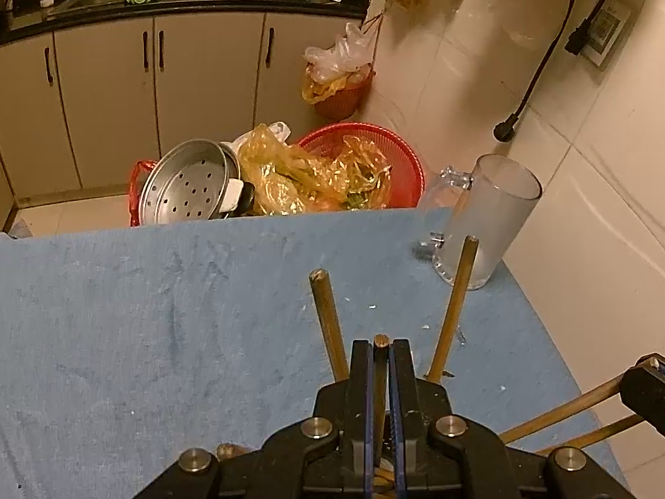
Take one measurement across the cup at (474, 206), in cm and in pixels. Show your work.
Actual size ≈ 15.8 cm
Edge pixels: (435, 269), (506, 157)
Size in pixels = sqrt((506 - 435)^2 + (269 - 157)^2) = 133 px
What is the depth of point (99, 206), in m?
1.277
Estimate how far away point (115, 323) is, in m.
0.314
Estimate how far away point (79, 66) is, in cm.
88.4
